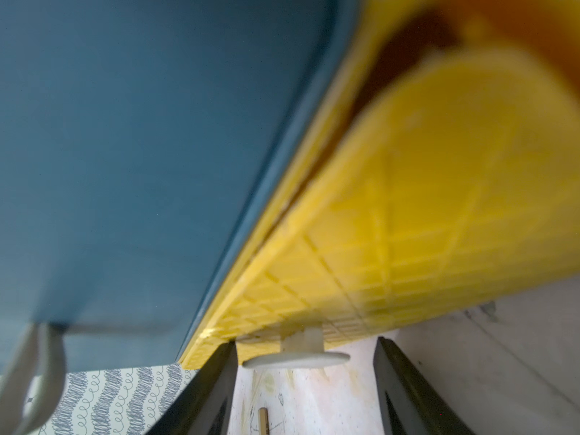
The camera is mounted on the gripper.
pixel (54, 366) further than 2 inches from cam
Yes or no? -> yes
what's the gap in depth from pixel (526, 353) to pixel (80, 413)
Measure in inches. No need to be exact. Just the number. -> 17
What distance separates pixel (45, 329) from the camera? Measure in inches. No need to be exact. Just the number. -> 3
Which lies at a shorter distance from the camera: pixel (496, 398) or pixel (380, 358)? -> pixel (496, 398)
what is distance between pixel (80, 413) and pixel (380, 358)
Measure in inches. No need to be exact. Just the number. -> 25
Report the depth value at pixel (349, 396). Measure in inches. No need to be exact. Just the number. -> 5
